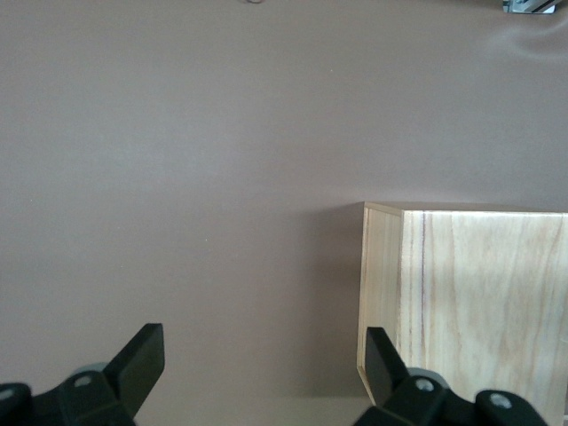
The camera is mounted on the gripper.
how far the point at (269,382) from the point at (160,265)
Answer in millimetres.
328 mm
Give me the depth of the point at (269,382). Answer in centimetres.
70.7 cm
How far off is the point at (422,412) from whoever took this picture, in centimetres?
9.3 cm
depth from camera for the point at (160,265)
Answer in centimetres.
67.8 cm
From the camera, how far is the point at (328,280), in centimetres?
69.2 cm
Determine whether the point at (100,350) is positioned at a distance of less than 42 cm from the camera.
no
